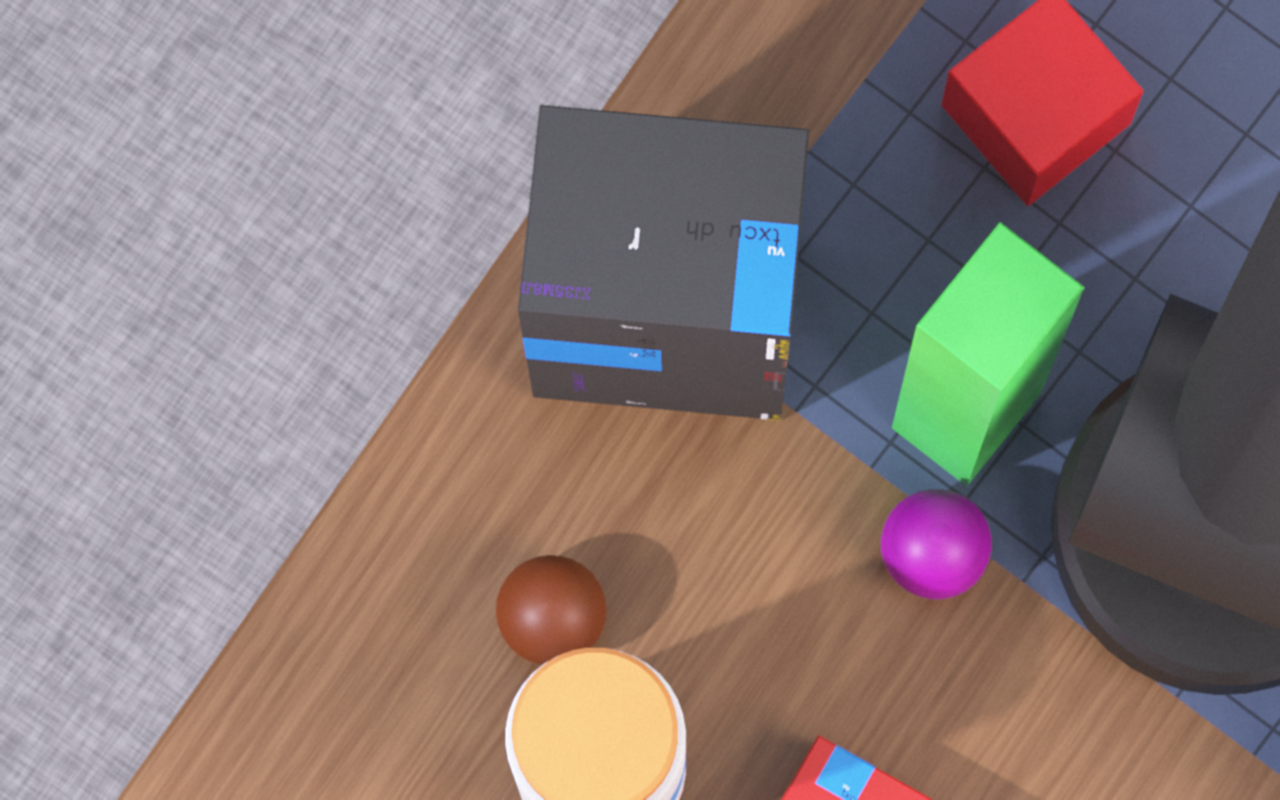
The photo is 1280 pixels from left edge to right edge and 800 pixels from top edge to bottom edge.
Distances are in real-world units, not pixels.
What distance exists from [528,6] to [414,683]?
3.105 ft

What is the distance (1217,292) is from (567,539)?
25.6cm

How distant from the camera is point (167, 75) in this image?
8.295 feet

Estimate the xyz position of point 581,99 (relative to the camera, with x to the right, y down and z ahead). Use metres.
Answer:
(-0.033, -0.167, 2.523)

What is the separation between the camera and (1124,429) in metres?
1.495

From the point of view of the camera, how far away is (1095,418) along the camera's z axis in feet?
5.335

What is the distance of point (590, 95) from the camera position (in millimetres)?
2524

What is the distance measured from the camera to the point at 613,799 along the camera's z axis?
1514 mm

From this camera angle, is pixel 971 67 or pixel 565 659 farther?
pixel 971 67

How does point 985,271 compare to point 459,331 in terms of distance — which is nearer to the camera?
point 985,271

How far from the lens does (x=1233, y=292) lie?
1401 mm

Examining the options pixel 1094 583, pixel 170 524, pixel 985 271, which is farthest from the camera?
pixel 170 524

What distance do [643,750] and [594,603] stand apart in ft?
0.364

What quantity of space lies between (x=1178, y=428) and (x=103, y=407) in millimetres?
1110

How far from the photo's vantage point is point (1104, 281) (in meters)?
1.670

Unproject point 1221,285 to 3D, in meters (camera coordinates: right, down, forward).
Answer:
(0.214, -0.042, 1.669)

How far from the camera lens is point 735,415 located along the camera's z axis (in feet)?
5.443
